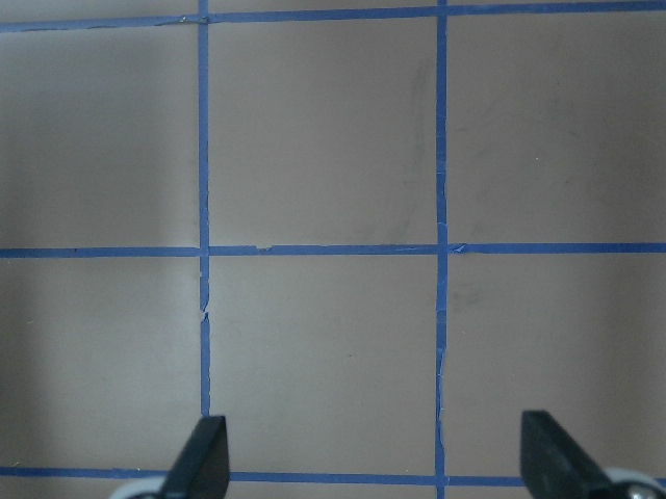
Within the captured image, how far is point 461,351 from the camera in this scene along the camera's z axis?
488mm

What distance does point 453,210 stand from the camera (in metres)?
0.488

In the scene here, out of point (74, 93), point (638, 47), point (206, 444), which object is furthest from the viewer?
point (74, 93)

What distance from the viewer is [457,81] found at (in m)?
0.487

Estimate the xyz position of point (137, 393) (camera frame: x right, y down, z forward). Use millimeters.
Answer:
(-206, 149, 505)

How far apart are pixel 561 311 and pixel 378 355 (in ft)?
0.618

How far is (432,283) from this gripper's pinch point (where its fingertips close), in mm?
342

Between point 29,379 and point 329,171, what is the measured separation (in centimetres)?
38.9

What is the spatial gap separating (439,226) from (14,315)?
46.0 cm

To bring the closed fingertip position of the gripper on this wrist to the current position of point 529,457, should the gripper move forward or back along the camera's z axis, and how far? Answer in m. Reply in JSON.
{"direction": "back", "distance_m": 0.021}

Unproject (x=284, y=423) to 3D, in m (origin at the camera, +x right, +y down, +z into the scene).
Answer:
(-0.051, 0.178, 0.498)

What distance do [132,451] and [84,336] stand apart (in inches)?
5.18

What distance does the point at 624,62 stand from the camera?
477mm

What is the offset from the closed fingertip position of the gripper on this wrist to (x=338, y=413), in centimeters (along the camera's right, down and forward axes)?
(-0.8, 10.8, 33.4)

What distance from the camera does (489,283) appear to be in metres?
0.487

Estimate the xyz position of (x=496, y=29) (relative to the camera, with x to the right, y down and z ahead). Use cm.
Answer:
(16.3, -22.3, 48.4)

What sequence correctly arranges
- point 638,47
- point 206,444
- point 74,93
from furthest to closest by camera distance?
1. point 74,93
2. point 638,47
3. point 206,444

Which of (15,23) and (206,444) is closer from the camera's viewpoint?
(206,444)

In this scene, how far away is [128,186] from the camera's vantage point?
0.507 meters

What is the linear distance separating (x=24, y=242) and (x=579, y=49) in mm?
608

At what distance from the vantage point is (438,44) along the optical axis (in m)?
0.488

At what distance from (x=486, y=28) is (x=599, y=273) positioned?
271 millimetres

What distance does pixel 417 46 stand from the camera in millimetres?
488

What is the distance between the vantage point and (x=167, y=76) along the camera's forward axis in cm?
50.3

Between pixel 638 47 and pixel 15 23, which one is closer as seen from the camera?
pixel 638 47

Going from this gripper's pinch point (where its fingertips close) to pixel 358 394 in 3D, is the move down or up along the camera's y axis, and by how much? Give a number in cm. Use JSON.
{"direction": "down", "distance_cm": 8.9}
